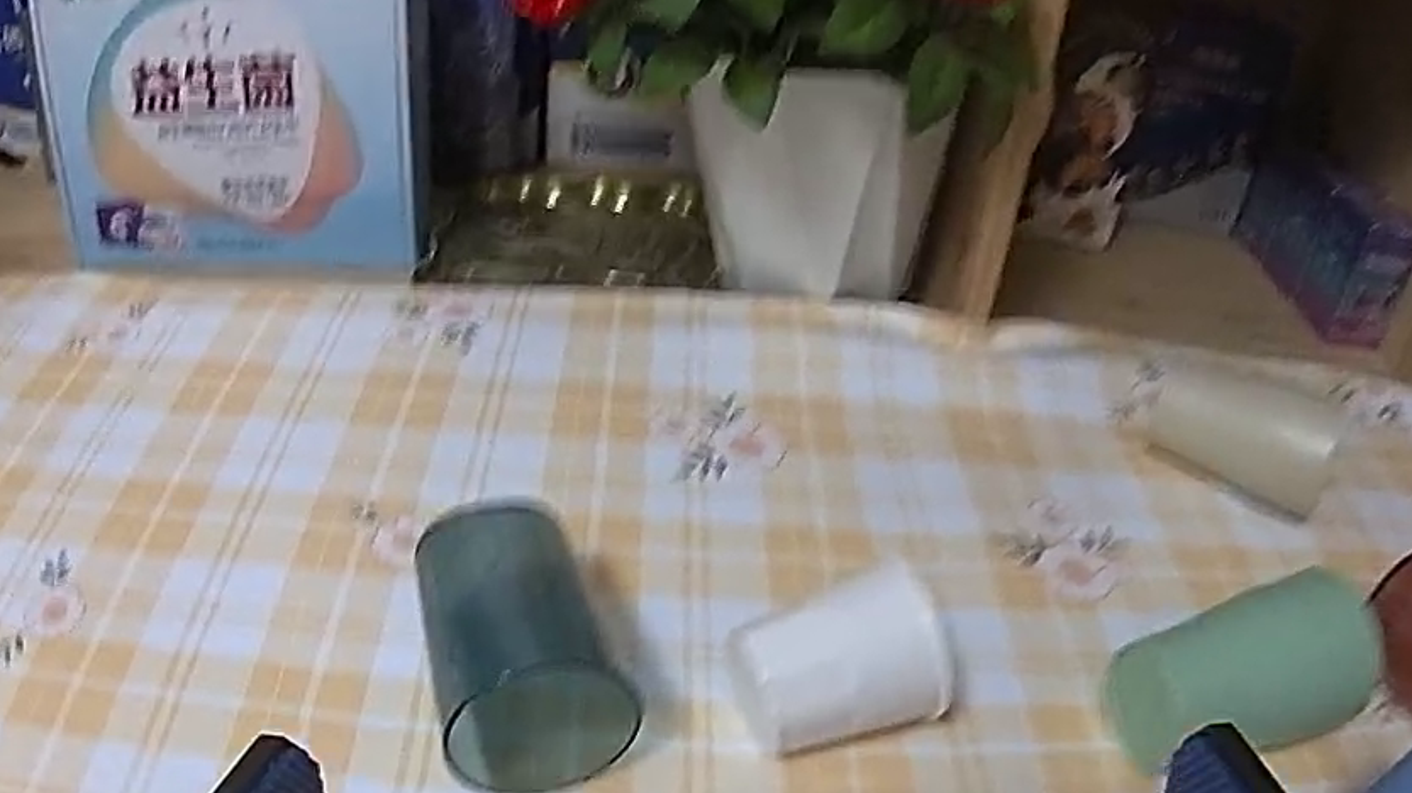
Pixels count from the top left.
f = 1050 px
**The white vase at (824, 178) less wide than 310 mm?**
yes

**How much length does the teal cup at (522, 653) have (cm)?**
11

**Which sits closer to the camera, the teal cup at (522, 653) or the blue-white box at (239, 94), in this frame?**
teal cup

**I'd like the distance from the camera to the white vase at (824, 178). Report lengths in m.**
0.57

